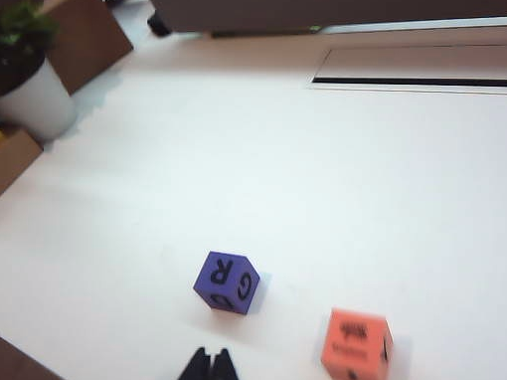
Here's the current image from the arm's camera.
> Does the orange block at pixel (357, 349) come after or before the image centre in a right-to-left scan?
Before.
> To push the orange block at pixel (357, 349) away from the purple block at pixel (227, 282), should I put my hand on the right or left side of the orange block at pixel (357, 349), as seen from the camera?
Left.
